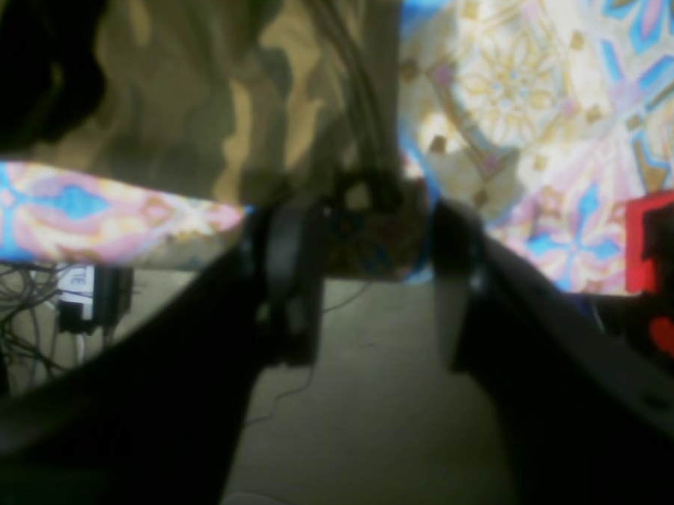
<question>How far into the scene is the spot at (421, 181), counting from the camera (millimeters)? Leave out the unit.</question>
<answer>179</answer>
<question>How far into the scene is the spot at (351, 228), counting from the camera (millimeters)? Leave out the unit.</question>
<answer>179</answer>
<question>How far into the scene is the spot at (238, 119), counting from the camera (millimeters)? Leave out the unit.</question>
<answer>153</answer>
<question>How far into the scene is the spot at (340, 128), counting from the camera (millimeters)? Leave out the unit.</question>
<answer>161</answer>
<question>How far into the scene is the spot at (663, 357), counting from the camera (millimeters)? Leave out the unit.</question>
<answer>200</answer>
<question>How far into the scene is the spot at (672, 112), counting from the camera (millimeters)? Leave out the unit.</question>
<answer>185</answer>
